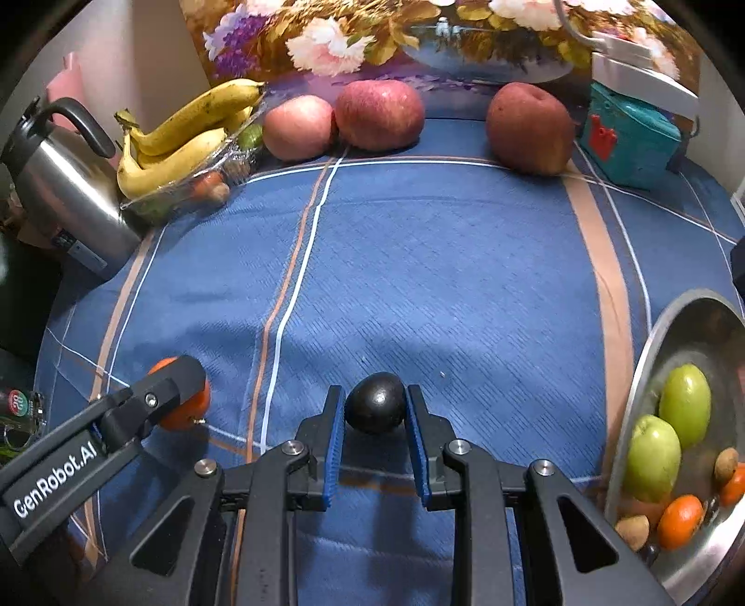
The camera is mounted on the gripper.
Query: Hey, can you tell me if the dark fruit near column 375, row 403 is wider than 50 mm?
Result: no
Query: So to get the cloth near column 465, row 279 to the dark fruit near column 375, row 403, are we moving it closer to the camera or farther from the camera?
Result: closer
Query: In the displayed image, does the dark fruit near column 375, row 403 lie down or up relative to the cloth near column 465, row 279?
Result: down
